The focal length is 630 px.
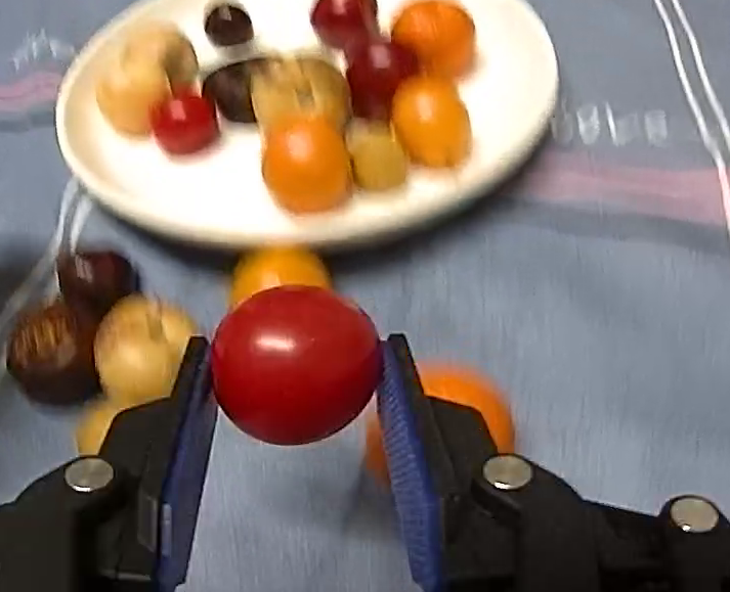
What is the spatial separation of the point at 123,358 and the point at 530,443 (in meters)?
0.138

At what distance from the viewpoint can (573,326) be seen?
0.744 ft

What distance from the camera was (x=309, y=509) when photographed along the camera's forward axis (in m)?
0.193

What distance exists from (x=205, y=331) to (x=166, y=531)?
0.551ft

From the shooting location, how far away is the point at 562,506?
0.075 metres

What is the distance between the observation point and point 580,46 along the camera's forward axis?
1.087 ft

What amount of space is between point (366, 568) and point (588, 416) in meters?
0.089

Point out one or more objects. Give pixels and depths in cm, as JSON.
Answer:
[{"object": "red tomato", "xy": [295, 363], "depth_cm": 10.8}]

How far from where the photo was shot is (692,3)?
0.351 meters

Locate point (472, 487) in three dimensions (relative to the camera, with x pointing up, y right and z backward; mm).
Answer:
(-26, 15, -82)

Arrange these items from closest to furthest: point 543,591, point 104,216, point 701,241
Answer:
1. point 543,591
2. point 701,241
3. point 104,216

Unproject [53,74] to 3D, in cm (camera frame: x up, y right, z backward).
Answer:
(13.5, -19.5, -34.1)

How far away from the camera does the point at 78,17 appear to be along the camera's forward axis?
1.304 ft

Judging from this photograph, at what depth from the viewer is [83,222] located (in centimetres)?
27.1

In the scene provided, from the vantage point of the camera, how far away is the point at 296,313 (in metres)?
0.111

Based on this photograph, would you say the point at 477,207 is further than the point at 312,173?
Yes

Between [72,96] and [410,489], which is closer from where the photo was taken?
[410,489]
